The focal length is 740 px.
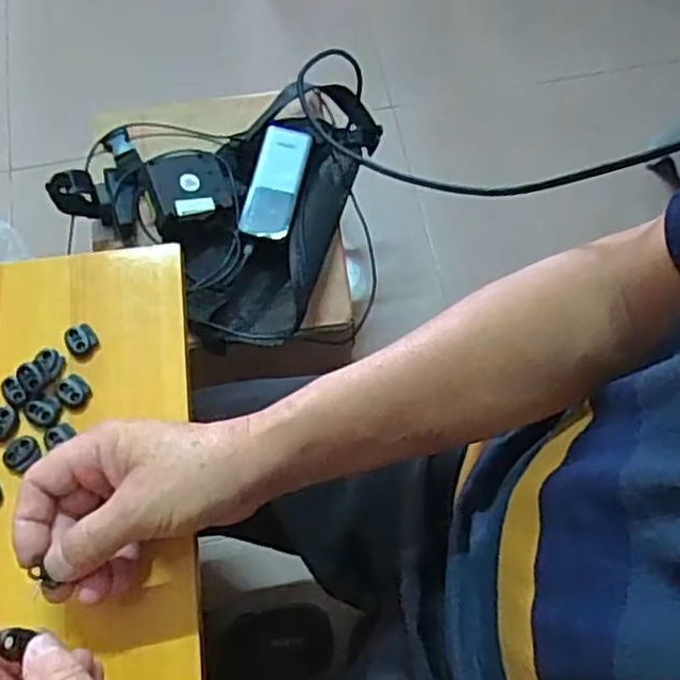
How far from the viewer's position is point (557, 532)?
0.369 meters

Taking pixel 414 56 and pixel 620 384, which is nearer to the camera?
pixel 620 384

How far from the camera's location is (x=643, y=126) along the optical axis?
1.273 metres

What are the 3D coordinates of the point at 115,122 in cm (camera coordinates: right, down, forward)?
(-26.6, -25.8, 85.7)

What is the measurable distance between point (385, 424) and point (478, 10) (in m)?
1.139

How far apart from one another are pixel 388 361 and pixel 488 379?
5.6 cm

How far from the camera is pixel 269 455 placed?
15.24 inches

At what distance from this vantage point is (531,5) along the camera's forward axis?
130.3 cm

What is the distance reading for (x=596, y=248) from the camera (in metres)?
0.419

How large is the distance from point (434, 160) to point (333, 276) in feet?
1.732

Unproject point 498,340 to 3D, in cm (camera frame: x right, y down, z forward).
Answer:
(8.8, -0.1, 40.8)

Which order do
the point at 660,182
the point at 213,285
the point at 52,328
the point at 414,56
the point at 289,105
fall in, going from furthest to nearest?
the point at 414,56, the point at 660,182, the point at 289,105, the point at 213,285, the point at 52,328

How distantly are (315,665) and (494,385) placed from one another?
60.0 cm

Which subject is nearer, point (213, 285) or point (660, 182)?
point (213, 285)

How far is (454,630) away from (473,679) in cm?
2.9

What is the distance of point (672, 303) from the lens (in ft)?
1.174

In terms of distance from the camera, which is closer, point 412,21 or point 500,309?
point 500,309

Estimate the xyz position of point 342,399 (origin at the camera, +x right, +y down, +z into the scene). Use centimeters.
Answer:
(0.1, 3.2, 39.9)

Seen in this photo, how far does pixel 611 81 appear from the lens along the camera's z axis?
1.259m

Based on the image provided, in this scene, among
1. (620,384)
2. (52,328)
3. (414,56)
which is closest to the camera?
(620,384)

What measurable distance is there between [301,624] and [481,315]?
601 millimetres

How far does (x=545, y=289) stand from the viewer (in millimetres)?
409

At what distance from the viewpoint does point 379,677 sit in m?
0.493
